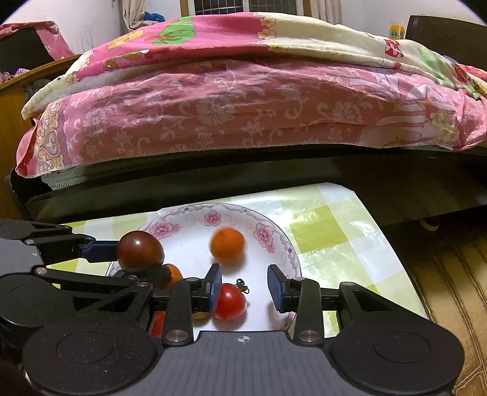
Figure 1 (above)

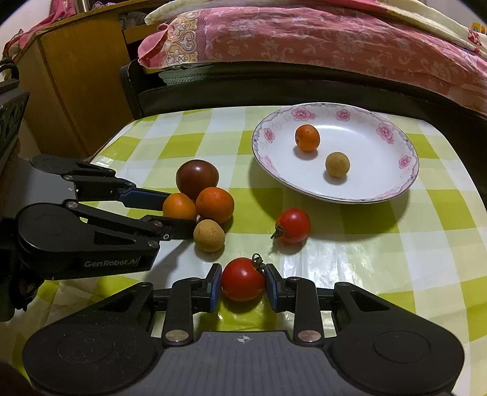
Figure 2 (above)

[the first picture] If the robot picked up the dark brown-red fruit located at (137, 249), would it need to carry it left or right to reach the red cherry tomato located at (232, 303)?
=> Right.
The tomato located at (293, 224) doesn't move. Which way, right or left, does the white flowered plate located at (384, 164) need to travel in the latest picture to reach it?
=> Left.
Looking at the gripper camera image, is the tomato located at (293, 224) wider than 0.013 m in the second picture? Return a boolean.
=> True
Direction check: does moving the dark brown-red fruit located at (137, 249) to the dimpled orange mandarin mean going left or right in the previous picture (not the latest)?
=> Right.
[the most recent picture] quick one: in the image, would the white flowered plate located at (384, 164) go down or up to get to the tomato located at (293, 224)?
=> Down.
